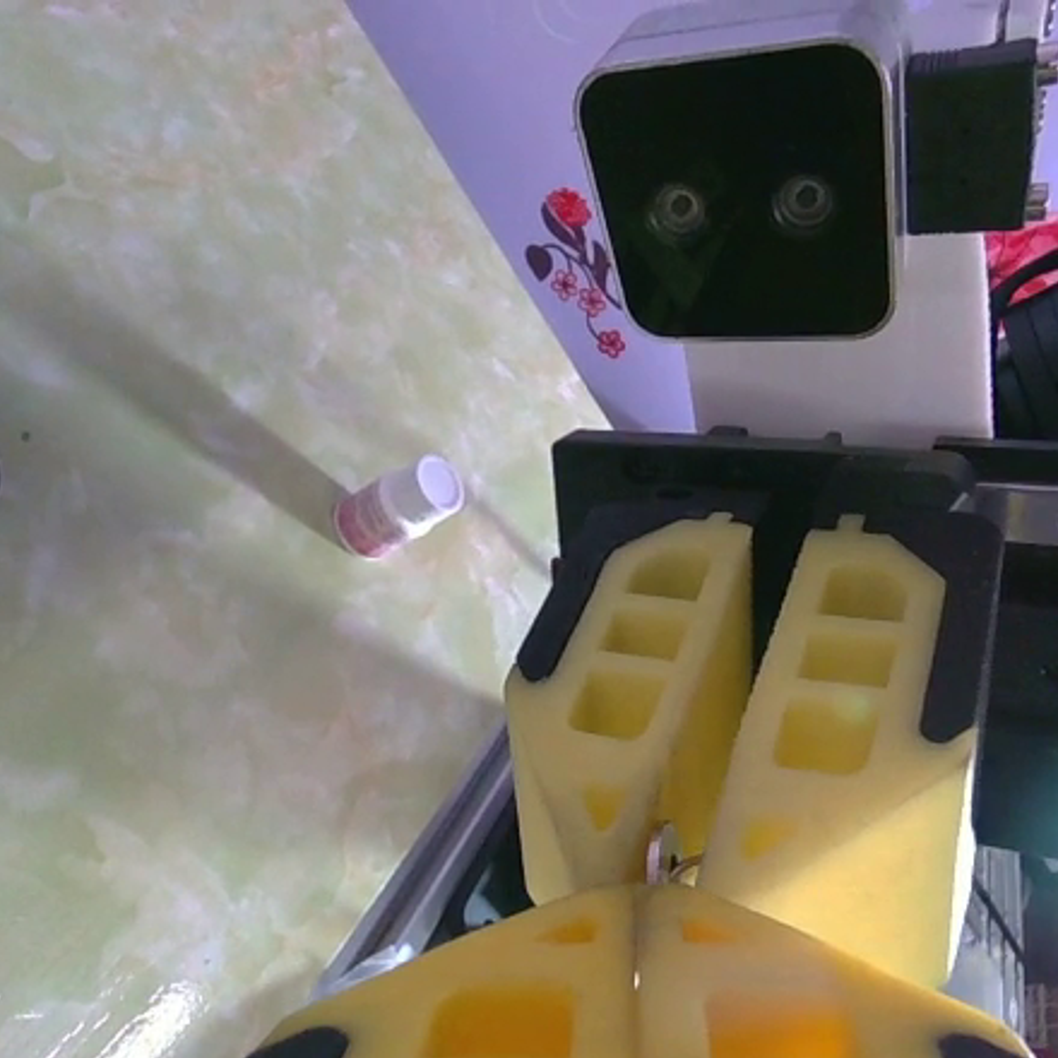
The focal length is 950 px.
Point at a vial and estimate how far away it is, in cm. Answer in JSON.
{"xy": [393, 508], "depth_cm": 37.6}
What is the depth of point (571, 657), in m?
0.122
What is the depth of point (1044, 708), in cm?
15.3
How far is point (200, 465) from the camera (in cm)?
35.2
